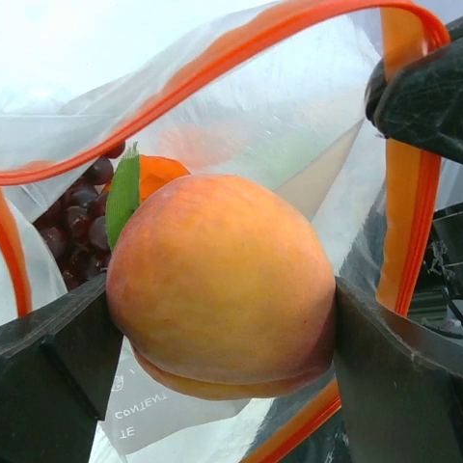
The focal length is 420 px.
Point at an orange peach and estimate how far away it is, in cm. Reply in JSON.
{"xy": [221, 285], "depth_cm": 10.9}
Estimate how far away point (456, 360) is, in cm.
7.4
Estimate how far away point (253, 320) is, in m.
0.11
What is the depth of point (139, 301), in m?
0.11
